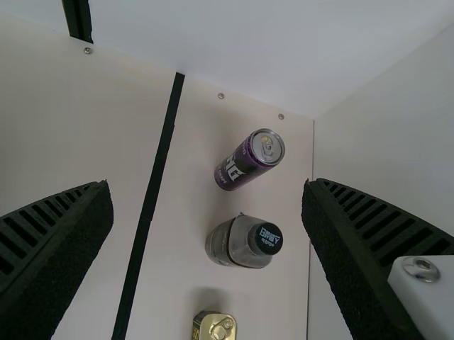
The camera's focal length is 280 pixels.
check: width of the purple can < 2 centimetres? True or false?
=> False.
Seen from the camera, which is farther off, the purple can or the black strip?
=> The black strip.
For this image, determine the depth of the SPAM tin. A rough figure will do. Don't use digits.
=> Thirty-nine centimetres.
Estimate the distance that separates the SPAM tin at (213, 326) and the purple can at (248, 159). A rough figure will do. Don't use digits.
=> Twenty-four centimetres.
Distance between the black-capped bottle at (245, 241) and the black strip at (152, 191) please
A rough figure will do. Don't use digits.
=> Nineteen centimetres.
